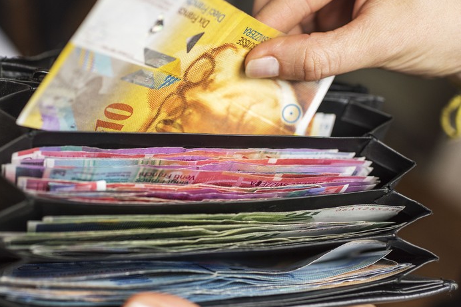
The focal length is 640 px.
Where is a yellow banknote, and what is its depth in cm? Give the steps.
Position in the image: (166, 66)
Edges: (60, 58), (329, 79)
Size in the image = √((329 - 60)² + (79 - 58)²) = 270 px
Actual size ≈ 10.1 cm
Depth = focal length × actual size / size in the image = 640 × 10.1 / 270 = 23.9 cm
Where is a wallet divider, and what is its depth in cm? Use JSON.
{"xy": [266, 206], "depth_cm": 23.1}
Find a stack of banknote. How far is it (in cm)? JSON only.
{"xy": [192, 276], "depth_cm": 22.2}
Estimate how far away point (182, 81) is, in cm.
24.7
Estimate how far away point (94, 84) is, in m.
0.229
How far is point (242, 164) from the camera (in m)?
0.234
